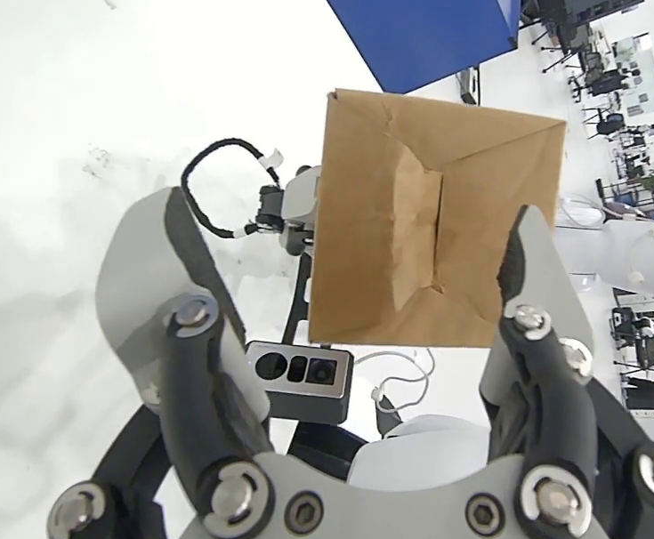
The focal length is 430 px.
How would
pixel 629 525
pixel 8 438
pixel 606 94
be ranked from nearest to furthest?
pixel 629 525
pixel 8 438
pixel 606 94

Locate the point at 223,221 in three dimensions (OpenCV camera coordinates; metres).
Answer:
(-0.094, -0.045, 0.408)

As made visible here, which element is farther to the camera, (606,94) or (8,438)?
(606,94)

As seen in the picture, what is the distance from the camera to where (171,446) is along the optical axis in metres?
0.08

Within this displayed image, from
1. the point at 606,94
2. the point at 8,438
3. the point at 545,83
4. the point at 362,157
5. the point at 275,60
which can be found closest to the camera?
the point at 362,157

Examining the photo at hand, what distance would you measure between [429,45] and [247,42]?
0.68 m

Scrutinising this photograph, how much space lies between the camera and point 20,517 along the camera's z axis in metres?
0.28

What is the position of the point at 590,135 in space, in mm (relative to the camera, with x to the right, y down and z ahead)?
(3932, -1980, 5686)

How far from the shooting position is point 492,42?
90.1 cm

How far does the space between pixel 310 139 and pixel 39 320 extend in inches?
12.84

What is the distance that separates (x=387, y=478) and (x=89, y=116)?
44.0 centimetres

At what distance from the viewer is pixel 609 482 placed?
2.83 inches

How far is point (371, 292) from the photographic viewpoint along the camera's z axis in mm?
138

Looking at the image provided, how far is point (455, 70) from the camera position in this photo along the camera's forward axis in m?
0.99

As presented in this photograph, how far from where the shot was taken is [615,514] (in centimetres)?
6.9

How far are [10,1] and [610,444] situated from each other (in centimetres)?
41.1

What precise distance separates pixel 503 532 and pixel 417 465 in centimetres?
44.3

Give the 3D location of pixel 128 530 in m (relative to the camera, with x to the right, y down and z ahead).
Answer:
(-0.033, 0.044, 0.080)

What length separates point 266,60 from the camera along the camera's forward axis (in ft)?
1.54

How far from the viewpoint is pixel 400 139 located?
126 millimetres

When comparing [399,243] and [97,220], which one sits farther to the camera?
[97,220]

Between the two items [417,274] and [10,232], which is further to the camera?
[10,232]

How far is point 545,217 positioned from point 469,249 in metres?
0.03
